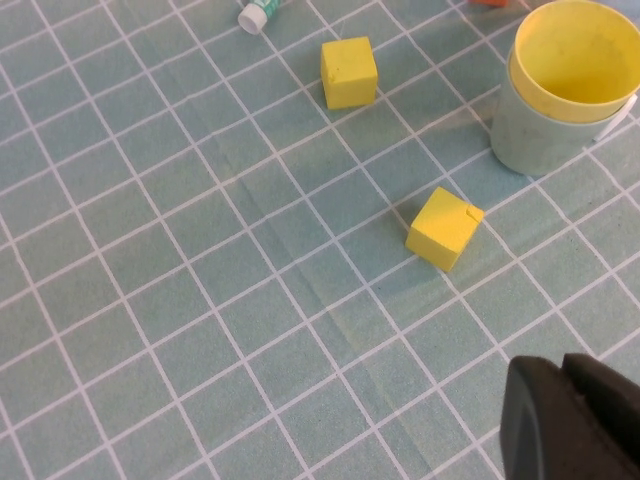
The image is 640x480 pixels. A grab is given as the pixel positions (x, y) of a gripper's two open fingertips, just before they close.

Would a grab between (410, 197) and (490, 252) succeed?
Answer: Yes

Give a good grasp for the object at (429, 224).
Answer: [[404, 213], [478, 258]]

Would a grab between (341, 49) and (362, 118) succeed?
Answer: Yes

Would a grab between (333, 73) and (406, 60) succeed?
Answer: No

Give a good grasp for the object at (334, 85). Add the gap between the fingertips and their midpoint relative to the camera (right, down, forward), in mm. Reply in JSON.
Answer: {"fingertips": [[310, 90], [385, 77]], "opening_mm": 57, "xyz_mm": [19, -123, 458]}

